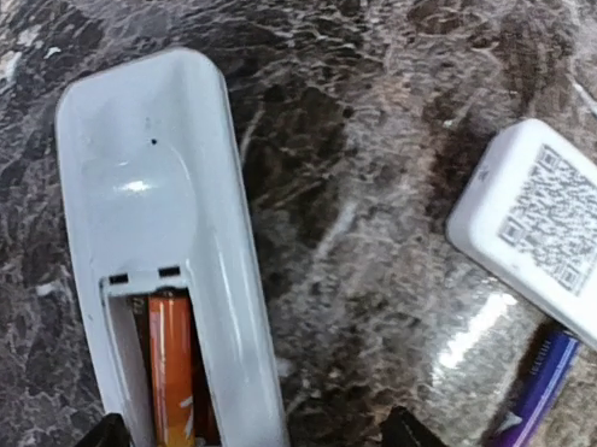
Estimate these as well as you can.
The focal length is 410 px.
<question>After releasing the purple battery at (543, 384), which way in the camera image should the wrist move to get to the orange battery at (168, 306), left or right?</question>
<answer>Left</answer>
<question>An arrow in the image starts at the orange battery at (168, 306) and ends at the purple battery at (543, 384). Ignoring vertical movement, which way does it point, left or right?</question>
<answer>Right</answer>
